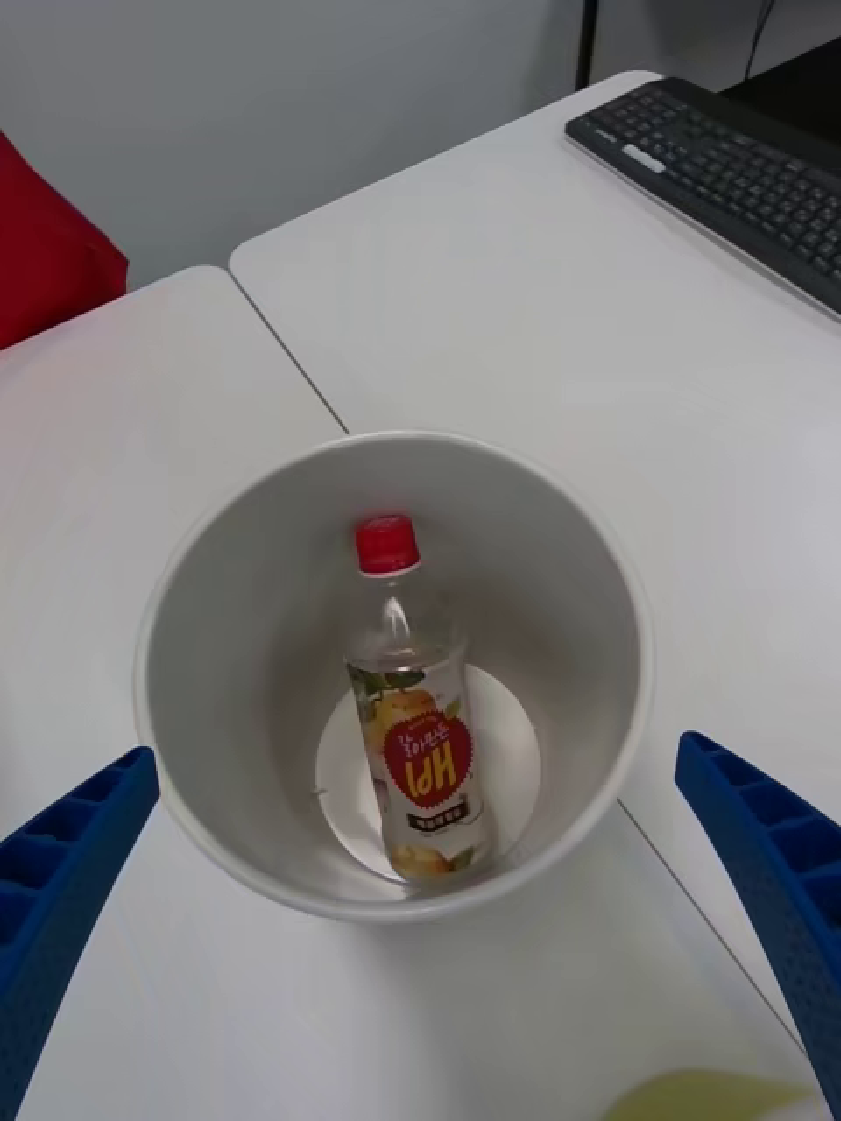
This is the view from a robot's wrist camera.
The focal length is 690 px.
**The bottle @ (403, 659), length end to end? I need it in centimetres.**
19.7 centimetres end to end.

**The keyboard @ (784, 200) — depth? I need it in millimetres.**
About 691 millimetres from the camera.

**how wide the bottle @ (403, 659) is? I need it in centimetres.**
Around 5.8 centimetres across.

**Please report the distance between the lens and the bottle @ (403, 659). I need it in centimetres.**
Close to 34.7 centimetres.

